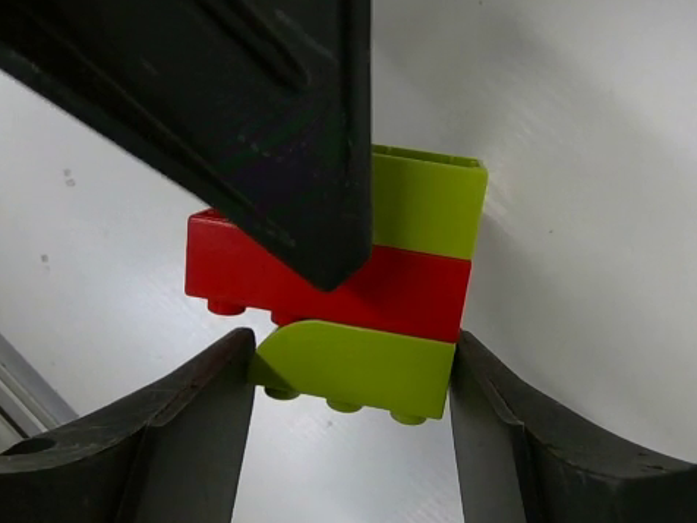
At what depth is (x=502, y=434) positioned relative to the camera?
0.275 feet

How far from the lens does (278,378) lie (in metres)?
0.136

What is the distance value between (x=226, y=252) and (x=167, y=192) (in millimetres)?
146

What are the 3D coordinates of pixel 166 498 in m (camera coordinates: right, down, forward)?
(-0.028, 0.036, 0.087)

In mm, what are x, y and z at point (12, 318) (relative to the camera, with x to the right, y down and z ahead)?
(-164, 28, 285)

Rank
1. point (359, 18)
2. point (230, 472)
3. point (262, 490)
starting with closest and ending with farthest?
point (359, 18), point (230, 472), point (262, 490)

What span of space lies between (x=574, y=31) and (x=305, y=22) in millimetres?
181

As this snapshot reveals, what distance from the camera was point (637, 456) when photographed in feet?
0.228

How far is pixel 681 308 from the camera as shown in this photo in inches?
8.39

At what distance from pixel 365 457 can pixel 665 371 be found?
126 mm

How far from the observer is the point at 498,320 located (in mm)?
230

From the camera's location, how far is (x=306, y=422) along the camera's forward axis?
0.822 feet

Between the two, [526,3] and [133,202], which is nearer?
[526,3]

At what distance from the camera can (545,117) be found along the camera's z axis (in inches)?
8.81

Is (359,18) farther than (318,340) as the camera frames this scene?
No

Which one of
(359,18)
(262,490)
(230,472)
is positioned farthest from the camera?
(262,490)

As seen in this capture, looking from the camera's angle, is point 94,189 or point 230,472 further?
point 94,189

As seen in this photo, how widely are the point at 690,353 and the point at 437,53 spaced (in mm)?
154

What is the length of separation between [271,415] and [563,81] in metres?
0.185

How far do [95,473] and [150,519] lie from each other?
0.062 feet

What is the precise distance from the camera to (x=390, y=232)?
12.2 cm

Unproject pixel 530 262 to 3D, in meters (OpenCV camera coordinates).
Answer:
(0.073, 0.001, 0.226)

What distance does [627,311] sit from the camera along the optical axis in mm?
218
